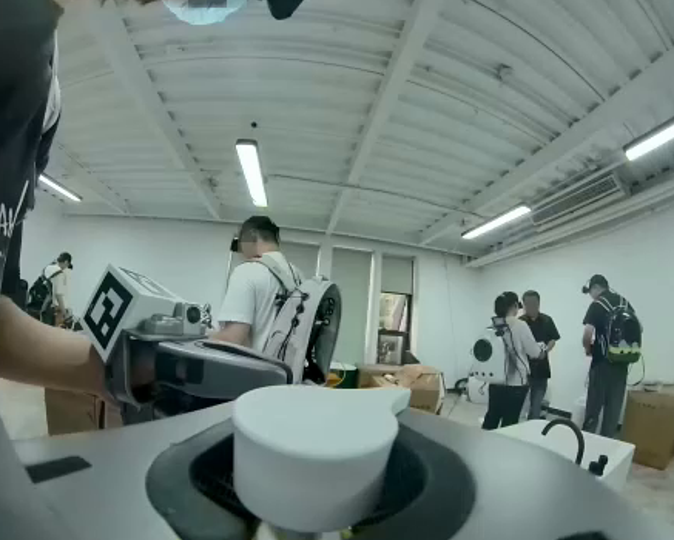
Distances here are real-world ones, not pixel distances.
distance the point at (395, 295) to the point at (249, 118): 4.01 m.
the point at (316, 184) depth: 3.33 m.
estimated 3D distance, the point at (190, 184) to the point at (475, 313): 6.05 m.
the point at (249, 118) distance to camera: 2.07 m.
real distance the point at (466, 338) to the point at (438, 178): 3.56 m.
depth gap the point at (475, 313) vs the point at (438, 178): 1.95 m.
the point at (190, 184)/the point at (395, 295) closer to camera: The point at (190, 184).
depth reading for the point at (466, 338): 4.70 m.
